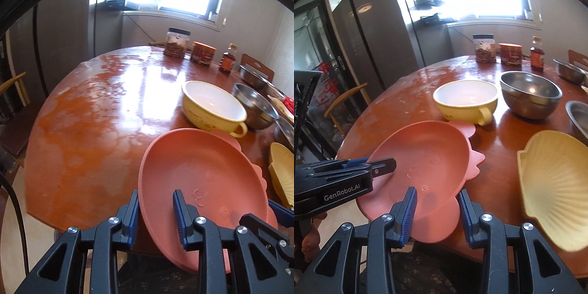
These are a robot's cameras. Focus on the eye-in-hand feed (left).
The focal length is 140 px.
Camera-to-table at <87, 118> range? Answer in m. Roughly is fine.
The camera is separated from the table at <87, 118> by 0.20 metres.
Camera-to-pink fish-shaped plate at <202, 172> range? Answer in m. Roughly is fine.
The camera is separated from the pink fish-shaped plate at <202, 172> by 0.15 metres.
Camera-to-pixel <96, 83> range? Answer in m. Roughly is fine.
The camera is separated from pixel <96, 83> by 0.28 metres.
